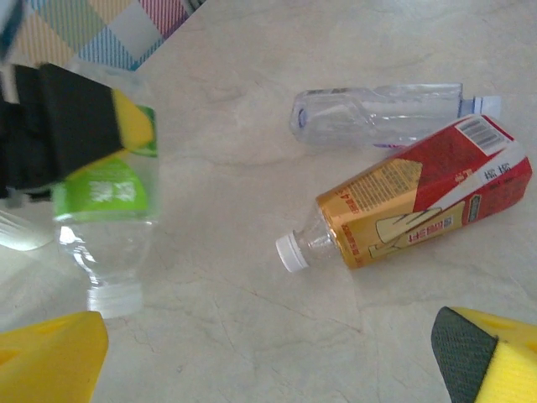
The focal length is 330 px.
Prompt: With the camera looking straight north, which compass direction, east or west, leads from the orange-and-red bottle near (419, 201) toward the green-labelled bottle near (105, 210)?
Response: west

Prompt: If grasping right here misses the green-labelled bottle near (105, 210), was the gripper too far to the right or left in the camera view?
Response: right

